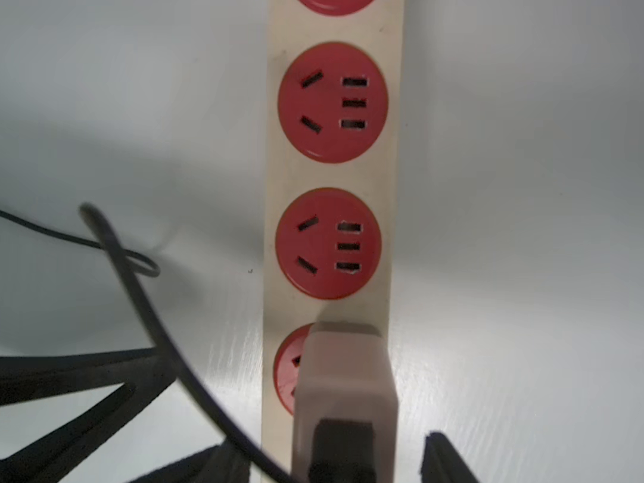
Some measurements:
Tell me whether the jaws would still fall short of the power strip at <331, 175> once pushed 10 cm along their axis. No
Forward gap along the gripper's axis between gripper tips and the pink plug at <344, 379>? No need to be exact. To be level with the pink plug at <344, 379>, the gripper must still advance 1 cm.
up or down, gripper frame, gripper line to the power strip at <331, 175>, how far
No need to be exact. The vertical component of the power strip at <331, 175>'s offset from the gripper axis, in the wrist image, is 4 cm up.
